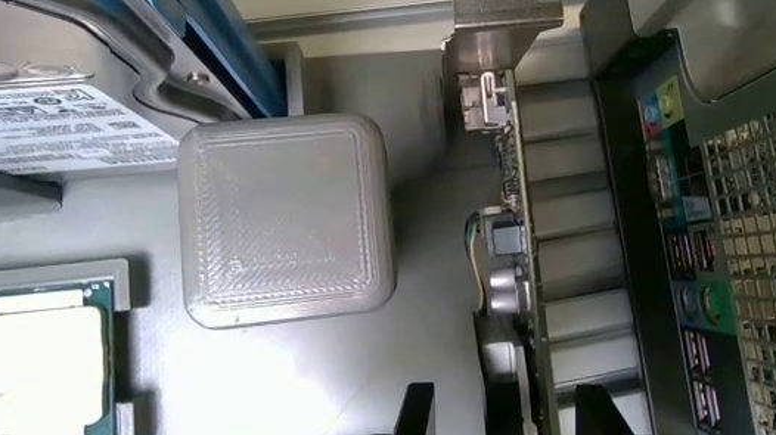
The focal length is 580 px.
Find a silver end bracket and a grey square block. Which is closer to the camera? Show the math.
Silver end bracket: pixel (502, 9), depth ~ 10.2 cm
Grey square block: pixel (289, 221), depth ~ 7.9 cm
Comparison: 7.9 < 10.2
Answer: grey square block
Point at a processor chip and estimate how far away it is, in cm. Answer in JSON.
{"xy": [46, 363], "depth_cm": 18.6}
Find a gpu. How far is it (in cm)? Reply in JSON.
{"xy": [508, 264], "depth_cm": 14.2}
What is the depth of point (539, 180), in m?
0.231
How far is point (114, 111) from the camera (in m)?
0.140
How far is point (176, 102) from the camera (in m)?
0.141
